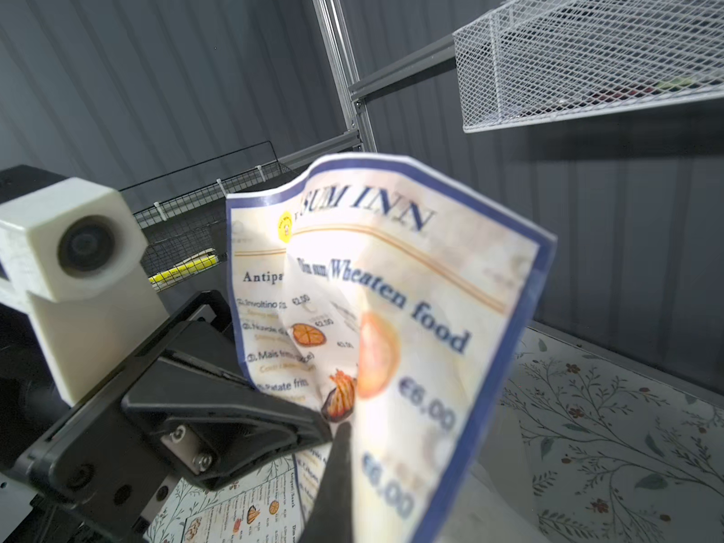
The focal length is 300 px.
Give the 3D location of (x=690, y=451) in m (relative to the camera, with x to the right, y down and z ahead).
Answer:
(0.362, 0.185, 0.342)

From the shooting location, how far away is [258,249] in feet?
0.396

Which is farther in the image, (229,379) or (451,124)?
(451,124)

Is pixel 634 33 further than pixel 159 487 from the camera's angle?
Yes

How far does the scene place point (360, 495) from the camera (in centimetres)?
6.5

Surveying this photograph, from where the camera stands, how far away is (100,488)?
0.123m

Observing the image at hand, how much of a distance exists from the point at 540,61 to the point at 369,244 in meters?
0.341

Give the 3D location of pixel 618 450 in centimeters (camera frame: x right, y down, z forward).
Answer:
(29.9, 19.4, 36.1)

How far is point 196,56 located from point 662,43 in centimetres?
68.4

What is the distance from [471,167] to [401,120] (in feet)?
0.657

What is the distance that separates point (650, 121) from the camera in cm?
34.8

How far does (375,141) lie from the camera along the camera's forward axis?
2.543 ft

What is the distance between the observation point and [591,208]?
436 millimetres

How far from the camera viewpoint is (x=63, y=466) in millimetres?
112

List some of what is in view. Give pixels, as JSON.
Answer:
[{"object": "sheet", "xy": [413, 330]}]

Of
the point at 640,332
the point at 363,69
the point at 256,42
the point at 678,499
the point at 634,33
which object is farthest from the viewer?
the point at 363,69

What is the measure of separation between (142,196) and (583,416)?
797 millimetres

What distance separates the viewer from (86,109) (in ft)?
1.692
